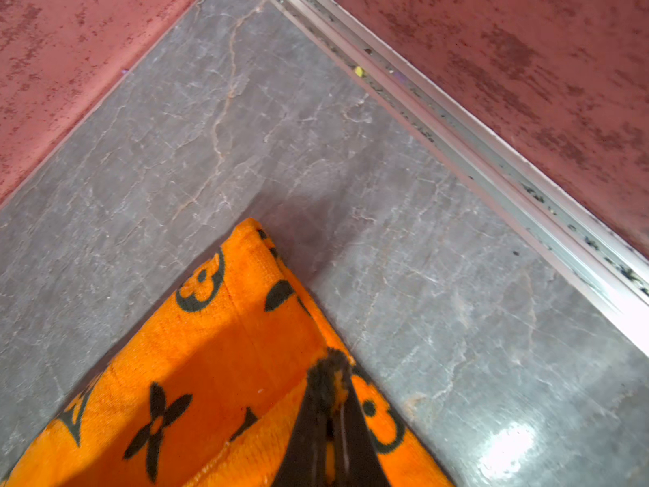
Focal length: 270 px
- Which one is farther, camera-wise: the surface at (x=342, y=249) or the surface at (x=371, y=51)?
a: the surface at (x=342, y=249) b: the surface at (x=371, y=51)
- b
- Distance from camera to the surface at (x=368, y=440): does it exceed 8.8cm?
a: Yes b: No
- b
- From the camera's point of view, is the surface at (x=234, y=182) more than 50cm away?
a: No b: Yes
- a
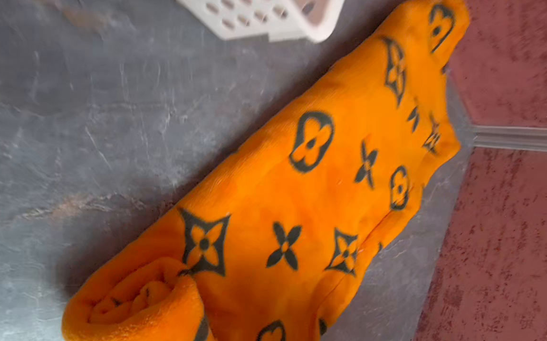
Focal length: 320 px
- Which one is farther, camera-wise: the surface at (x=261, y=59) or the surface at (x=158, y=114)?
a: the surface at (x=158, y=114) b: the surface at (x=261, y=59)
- b
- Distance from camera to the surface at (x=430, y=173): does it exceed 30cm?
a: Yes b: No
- a
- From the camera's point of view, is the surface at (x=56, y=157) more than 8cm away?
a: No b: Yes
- b
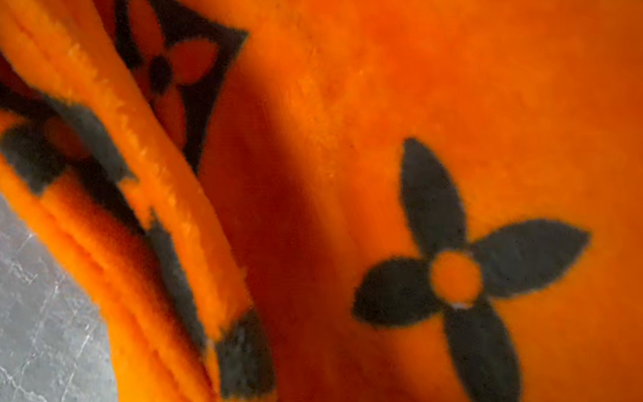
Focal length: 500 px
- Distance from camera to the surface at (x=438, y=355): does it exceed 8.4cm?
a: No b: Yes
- b
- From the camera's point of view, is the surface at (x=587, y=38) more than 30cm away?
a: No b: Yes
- a
